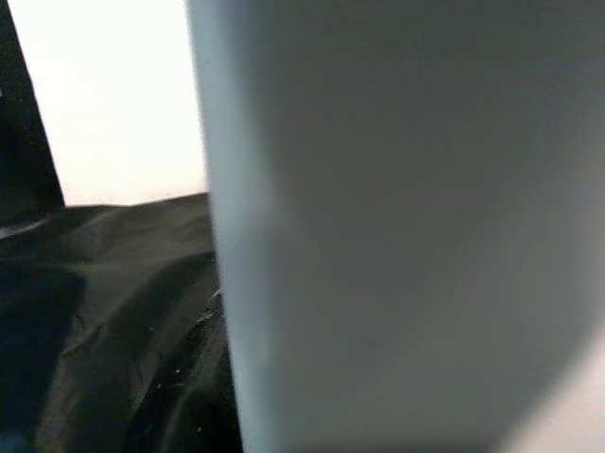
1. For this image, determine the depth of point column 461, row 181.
It's roughly 1.6 in from the lens.
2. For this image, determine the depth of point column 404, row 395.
It's roughly 2.0 in from the lens.
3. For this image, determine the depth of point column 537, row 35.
It's roughly 1.5 in from the lens.
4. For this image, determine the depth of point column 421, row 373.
It's roughly 2.0 in from the lens.
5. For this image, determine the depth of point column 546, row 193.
It's roughly 1.6 in from the lens.
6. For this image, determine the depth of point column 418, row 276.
It's roughly 1.8 in from the lens.
